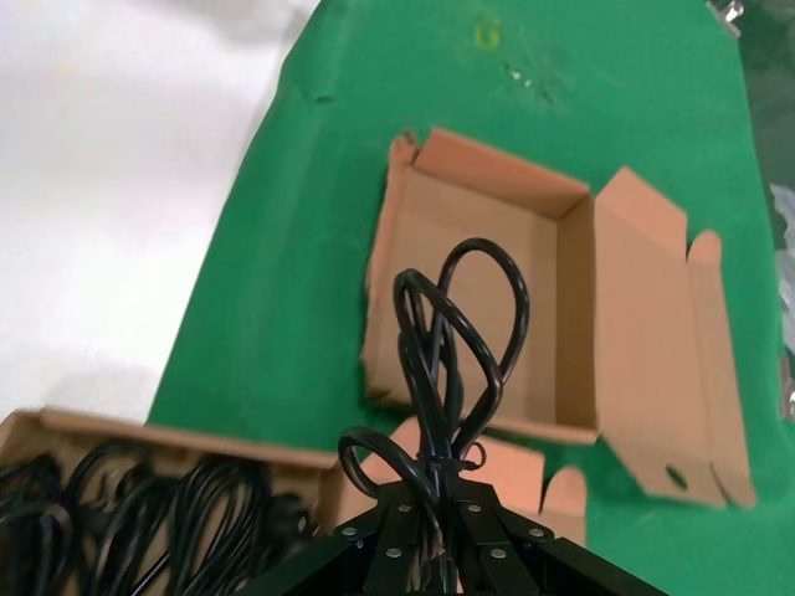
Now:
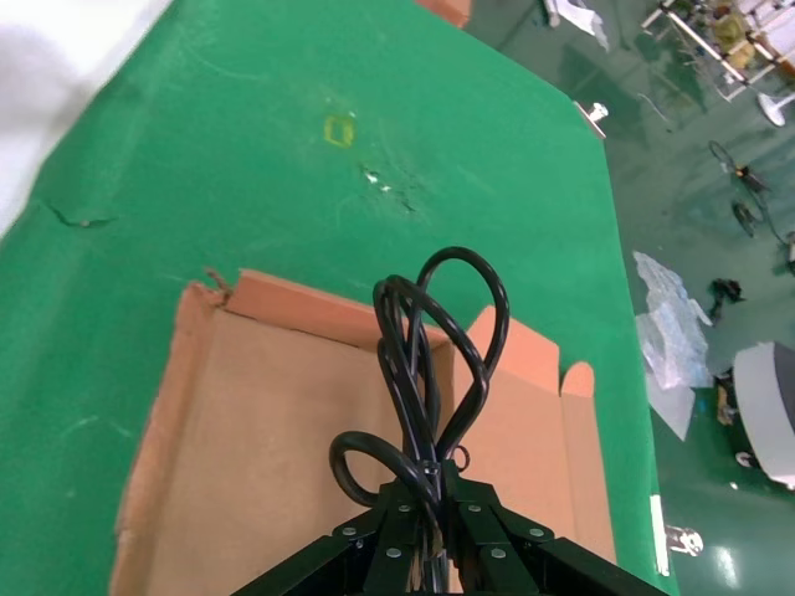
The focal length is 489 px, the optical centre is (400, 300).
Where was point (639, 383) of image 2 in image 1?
[768, 259]
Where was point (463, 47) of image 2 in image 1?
out of view
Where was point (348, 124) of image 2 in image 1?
[493, 31]
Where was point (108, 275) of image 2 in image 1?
[333, 139]
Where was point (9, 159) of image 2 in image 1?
[262, 61]
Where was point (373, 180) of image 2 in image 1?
[516, 76]
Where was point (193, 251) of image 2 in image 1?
[386, 126]
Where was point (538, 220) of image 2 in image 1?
[667, 112]
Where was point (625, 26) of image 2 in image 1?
out of view
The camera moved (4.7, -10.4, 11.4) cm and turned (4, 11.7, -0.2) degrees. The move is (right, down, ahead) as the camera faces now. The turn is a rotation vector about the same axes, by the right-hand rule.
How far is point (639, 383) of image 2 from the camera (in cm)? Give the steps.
Match in image 1: (768, 259)
Lens distortion: small
Without the rotation = (768, 259) rotated by (-4, -11.7, 0.2) degrees = (630, 297)
Disparity in y = 297 − 383 = -86 px
Pixels from centre = 297 − 300 = -3 px
Depth = (focal length × move down − pixels from centre × move ahead) / disparity = (489 × (-10.4) − (-3) × 11.4) / (-86) = (-5085.6 − (-34.2)) / (-86) = -5051.4 / (-86) = 58.7 cm
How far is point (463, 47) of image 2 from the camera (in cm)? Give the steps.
Match in image 1: out of view, so can't triangulate
Estimated depth ≈ 68.9 cm
